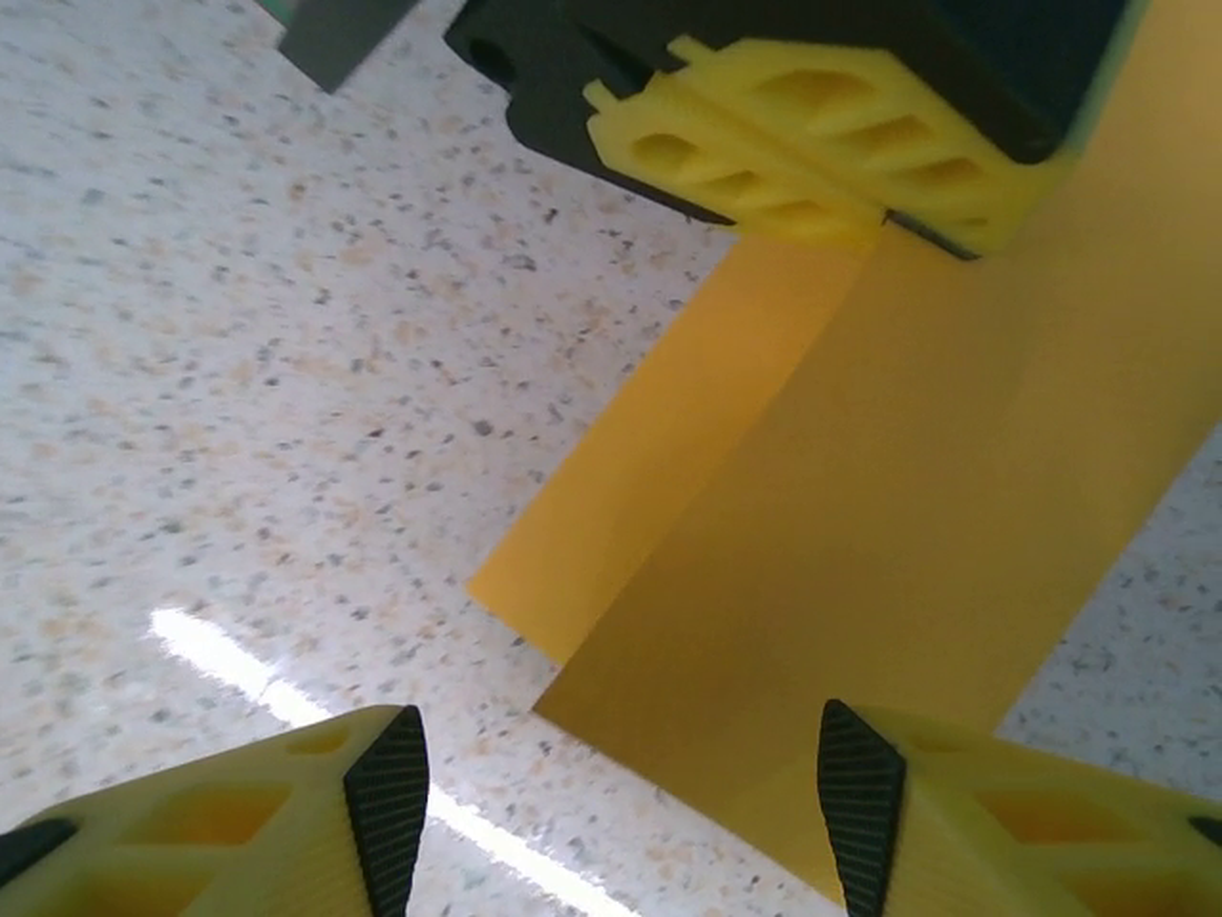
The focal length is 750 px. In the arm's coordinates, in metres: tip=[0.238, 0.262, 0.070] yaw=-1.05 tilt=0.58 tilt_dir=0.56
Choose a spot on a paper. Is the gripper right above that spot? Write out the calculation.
Paper: at (898, 478)
Spot straight below the gripper: (625, 743)
Offset right in the picture ≈ 0.039 m
Offset up in the picture ≈ 0.034 m
Picture right, in the arm's axes = (cos(yaw), sin(yaw)) = (cos(-1.05), sin(-1.05)) = (0.498, -0.867)
Picture up, in the arm's axes = (-sin(yaw), cos(yaw)) = (0.867, 0.498)
Move = offset right × picture right + offset up × picture up = 0.039 × (0.498, -0.867) + 0.034 × (0.867, 0.498) = (0.049, -0.017) m
New position = tip + move = (0.238, 0.262) + (0.049, -0.017) = (0.287, 0.245) m
Distance to move = √(0.049² + (-0.017)²) = 0.052 m
Lined up (within 0.02 m)? 0.052 ≥ 0.02, so no
